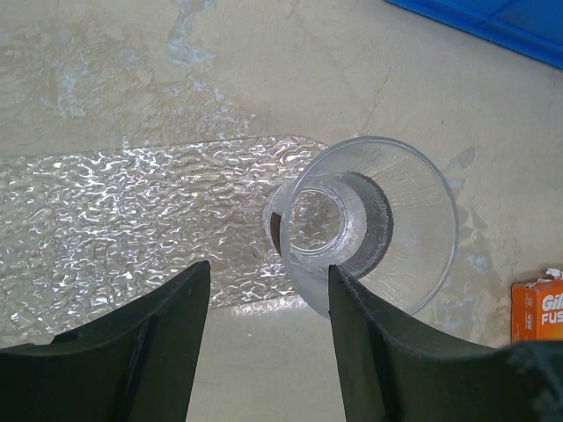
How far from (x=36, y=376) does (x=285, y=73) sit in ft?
0.798

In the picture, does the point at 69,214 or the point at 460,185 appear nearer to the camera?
the point at 69,214

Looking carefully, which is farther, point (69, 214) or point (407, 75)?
point (407, 75)

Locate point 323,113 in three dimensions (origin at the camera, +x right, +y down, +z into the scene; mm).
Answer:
(27, -75, 259)

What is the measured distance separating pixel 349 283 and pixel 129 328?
0.222 ft

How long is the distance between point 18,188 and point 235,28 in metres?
0.179

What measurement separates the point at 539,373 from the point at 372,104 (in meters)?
0.260

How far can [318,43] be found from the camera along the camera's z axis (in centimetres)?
25.7

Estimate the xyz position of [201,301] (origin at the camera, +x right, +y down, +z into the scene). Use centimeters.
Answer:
(-3.2, 3.3, 13.0)

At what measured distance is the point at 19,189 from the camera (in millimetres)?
215

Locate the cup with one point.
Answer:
[369,221]

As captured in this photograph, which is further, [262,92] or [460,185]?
[460,185]

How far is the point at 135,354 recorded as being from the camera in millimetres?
72

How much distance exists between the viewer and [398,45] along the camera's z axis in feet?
0.889

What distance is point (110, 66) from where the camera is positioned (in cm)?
22.6

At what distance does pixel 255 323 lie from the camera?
0.251 m

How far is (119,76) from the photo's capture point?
227 millimetres

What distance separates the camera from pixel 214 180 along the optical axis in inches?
9.52

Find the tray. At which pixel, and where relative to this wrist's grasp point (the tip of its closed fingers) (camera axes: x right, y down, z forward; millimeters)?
(106,221), offset (-112, -20, 79)
